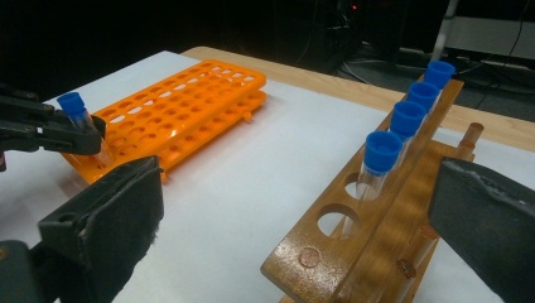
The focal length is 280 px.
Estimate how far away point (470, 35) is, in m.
1.33
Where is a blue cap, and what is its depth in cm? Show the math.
Position in the image: (384, 142)
Endpoints: (372, 171), (388, 131)
Size in pixels = sqrt((388 - 372)^2 + (171 - 131)^2) = 43 px
Real size: about 2.1 cm
Depth = focal length * real size / size in pixels = 280 * 2.1 / 43 = 13.7 cm
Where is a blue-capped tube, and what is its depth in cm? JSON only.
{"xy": [71, 102], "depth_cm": 21.3}
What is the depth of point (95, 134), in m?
0.23
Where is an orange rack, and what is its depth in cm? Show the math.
Position in the image: (165, 120)
Endpoints: (78, 171), (264, 78)
Size in pixels = sqrt((264 - 78)^2 + (171 - 78)^2) = 208 px
Real size: about 23.6 cm
Depth = focal length * real size / size in pixels = 280 * 23.6 / 208 = 31.8 cm
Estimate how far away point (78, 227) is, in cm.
5.4
